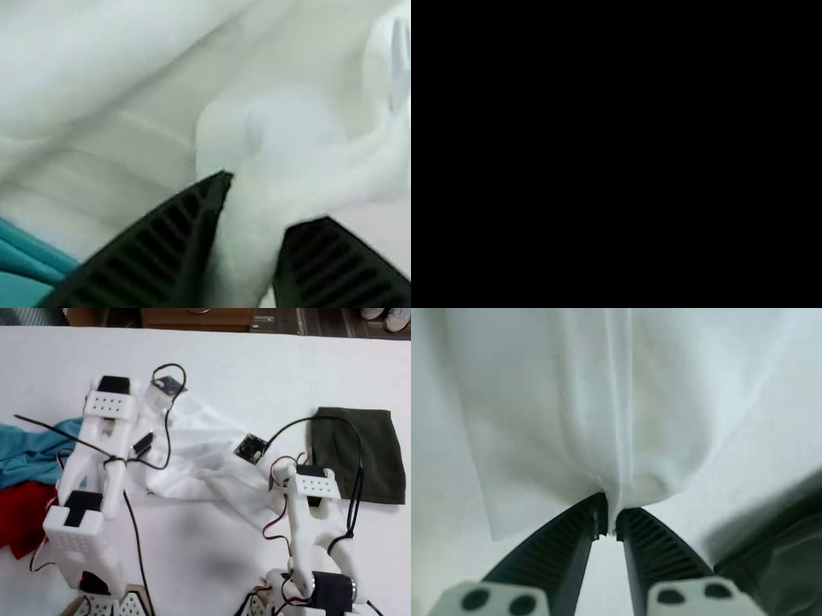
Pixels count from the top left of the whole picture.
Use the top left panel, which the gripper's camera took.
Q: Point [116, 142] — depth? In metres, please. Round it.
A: 0.19 metres
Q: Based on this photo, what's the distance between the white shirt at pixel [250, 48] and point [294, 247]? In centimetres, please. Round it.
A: 7 centimetres
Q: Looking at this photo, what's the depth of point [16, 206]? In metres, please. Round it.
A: 0.21 metres
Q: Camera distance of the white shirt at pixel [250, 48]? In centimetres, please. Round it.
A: 17 centimetres
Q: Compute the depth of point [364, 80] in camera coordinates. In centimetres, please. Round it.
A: 15 centimetres
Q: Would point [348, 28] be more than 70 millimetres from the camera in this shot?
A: yes
